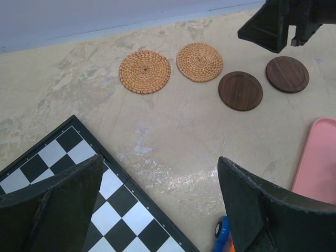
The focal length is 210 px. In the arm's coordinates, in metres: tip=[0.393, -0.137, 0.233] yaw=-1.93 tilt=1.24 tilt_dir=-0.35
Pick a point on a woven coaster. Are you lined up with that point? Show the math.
Woven coaster: at (145, 71)
Spot straight below the gripper: (166, 191)
Gap right in the picture: about -0.045 m
Gap up in the picture: about 0.236 m
Picture right, in the arm's axes = (cos(yaw), sin(yaw)) = (cos(-1.93), sin(-1.93)) = (-0.352, -0.936)
Picture up, in the arm's axes = (-sin(yaw), cos(yaw)) = (0.936, -0.352)
Move = gap right * picture right + gap up * picture up = -0.045 * (-0.352, -0.936) + 0.236 * (0.936, -0.352) = (0.237, -0.041) m
Goal = tip + move = (0.393, -0.137) + (0.237, -0.041) = (0.630, -0.178) m
Distance to move = sqrt(0.237^2 + (-0.041)^2) = 0.241 m
Lined up (within 0.02 m)? 0.241 >= 0.02, so no
